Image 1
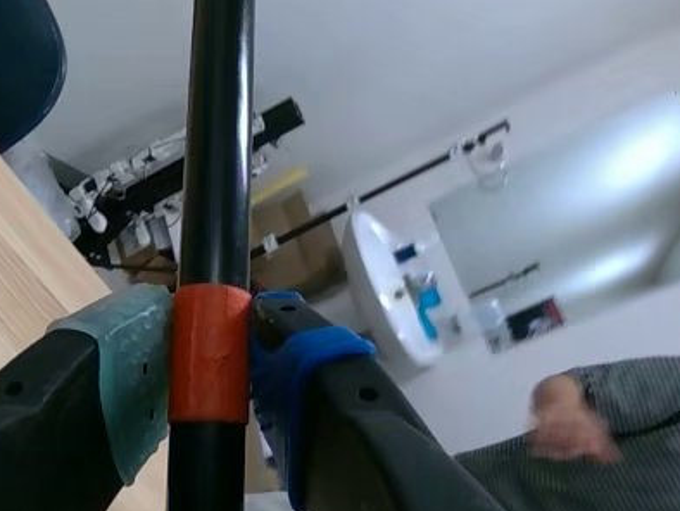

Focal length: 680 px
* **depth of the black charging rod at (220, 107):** 12cm
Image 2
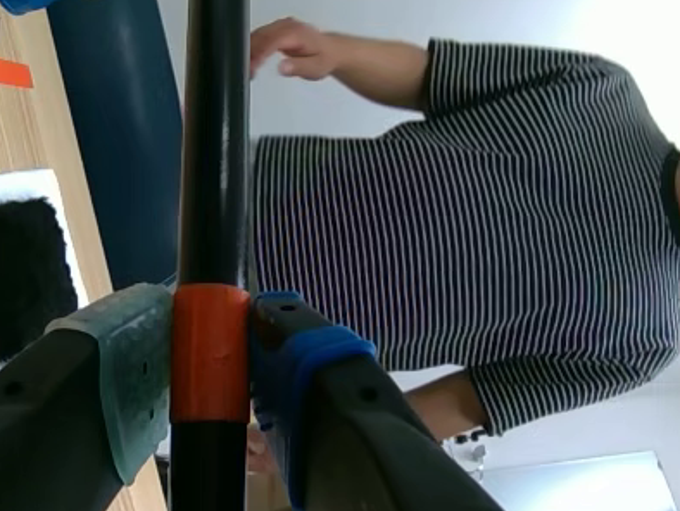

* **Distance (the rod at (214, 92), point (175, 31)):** 140cm
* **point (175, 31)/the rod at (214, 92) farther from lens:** Point (175, 31)
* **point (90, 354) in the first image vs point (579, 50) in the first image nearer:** Point (90, 354) in the first image
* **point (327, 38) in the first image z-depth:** 184cm
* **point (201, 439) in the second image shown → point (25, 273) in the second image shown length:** 27cm
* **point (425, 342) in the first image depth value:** 236cm
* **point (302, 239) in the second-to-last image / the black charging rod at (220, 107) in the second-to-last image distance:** 240cm
